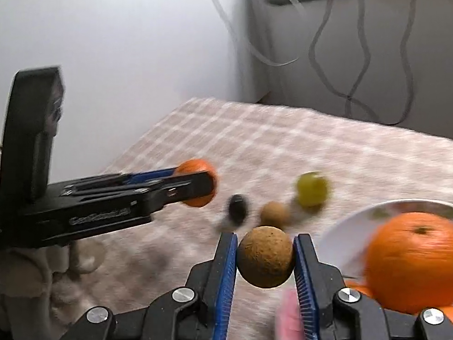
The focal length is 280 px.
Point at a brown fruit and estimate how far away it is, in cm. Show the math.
Position in the image: (266, 247)
Edges: (265, 226), (265, 288)
Size in the image = 288 - 226 = 62 px
Real size ≈ 2.6 cm
Distance from the camera = focal length * real size / size in the image = 280 * 2.6 / 62 = 11.7 cm
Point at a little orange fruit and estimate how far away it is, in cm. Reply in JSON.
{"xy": [419, 257], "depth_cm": 13.2}
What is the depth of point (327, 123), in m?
0.364
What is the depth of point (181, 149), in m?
0.391
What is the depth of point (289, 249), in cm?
11.4
